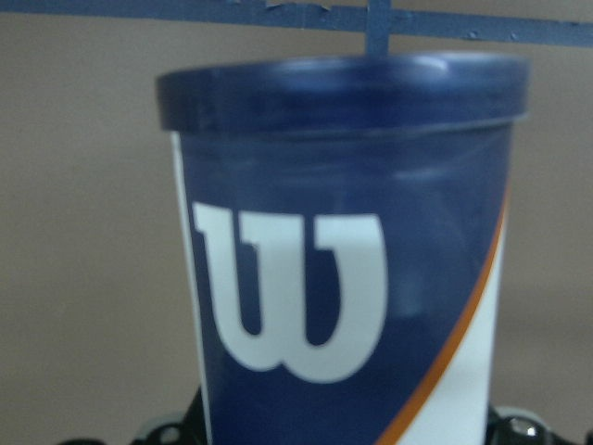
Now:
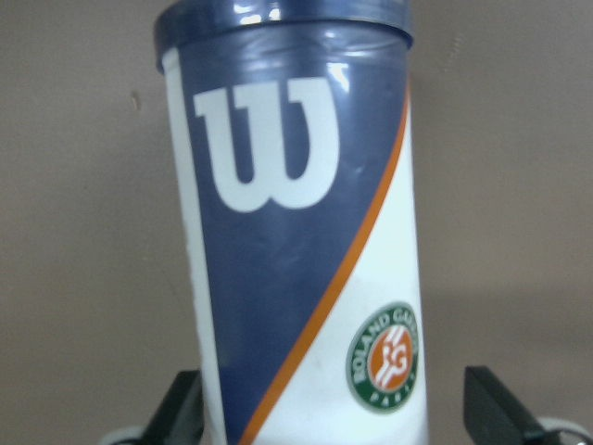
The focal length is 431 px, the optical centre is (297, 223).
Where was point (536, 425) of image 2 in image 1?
on the gripper
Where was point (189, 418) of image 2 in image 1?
on the gripper
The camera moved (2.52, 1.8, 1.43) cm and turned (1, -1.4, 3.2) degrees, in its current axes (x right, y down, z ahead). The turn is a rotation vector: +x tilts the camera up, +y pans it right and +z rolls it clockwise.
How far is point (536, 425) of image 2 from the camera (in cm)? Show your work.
Same point in image 1: it moves with the camera, so can't triangulate
Depth by eye ≈ 11.0 cm
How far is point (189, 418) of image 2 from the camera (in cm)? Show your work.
Same point in image 1: it moves with the camera, so can't triangulate
Depth by eye ≈ 12.9 cm
